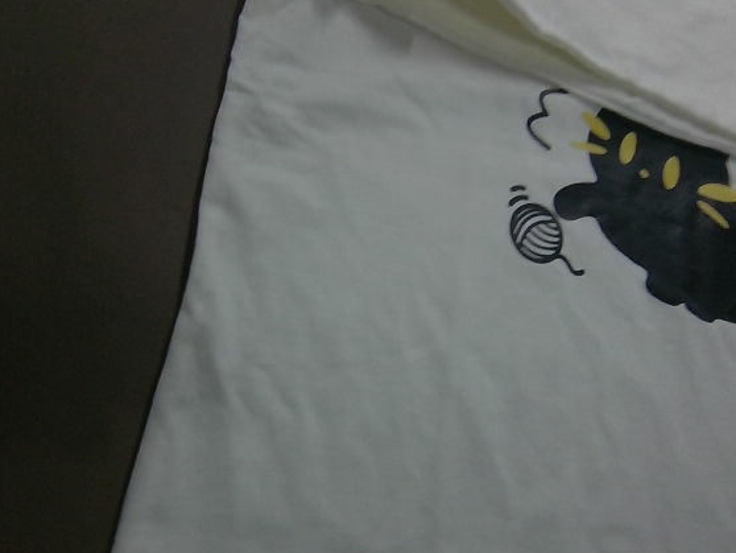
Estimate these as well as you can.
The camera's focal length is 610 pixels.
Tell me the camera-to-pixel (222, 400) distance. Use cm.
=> 23.8 centimetres.
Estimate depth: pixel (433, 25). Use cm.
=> About 30.4 centimetres.
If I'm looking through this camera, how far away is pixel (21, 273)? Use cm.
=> Pixel (21, 273) sits about 22.1 centimetres away.
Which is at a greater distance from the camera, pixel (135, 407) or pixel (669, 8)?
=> pixel (669, 8)
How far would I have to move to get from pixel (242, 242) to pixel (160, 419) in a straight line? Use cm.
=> Close to 7.6 centimetres.
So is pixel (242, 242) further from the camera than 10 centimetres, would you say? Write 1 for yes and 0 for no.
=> 1
